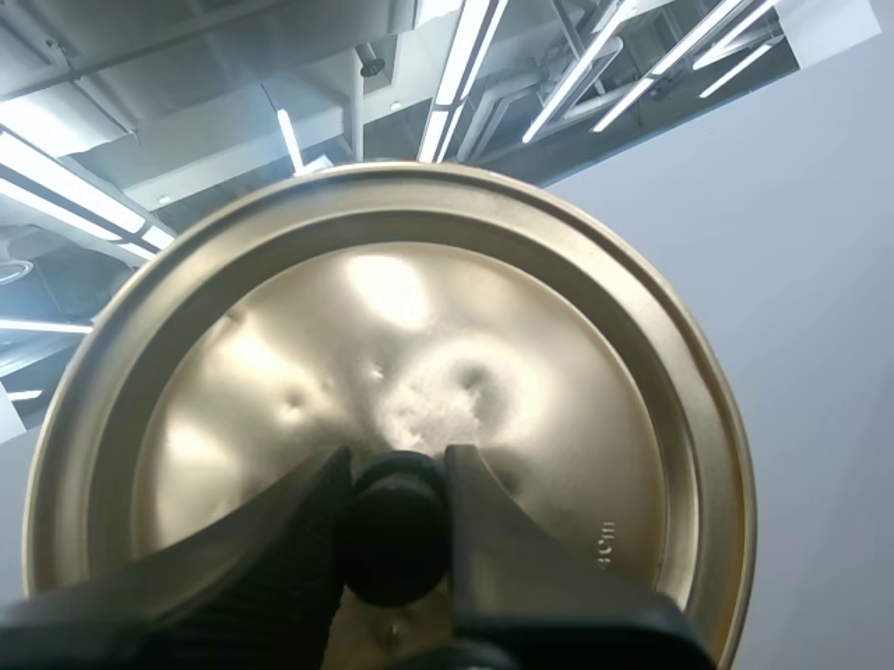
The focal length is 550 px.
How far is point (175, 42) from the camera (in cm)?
214.9
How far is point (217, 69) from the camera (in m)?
2.405
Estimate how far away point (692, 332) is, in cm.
14.8
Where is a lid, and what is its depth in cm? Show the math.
Pixel: (377, 307)
Endpoints: (74, 361), (742, 431)
Size in the image = sqrt((742 - 74)^2 + (431 - 361)^2) = 672 px
Physical size: about 17.9 cm
Distance = focal length * physical size / size in the image = 550 * 17.9 / 672 = 14.7 cm
